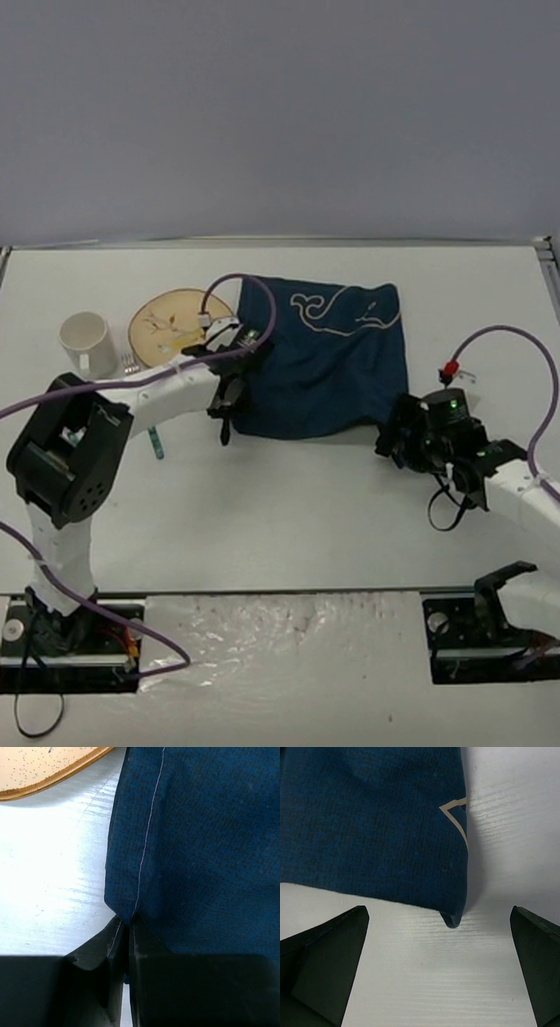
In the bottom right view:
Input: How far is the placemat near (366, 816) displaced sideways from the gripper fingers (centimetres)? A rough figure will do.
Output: Left by 4 centimetres
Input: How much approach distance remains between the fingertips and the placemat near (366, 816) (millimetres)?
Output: 42 millimetres
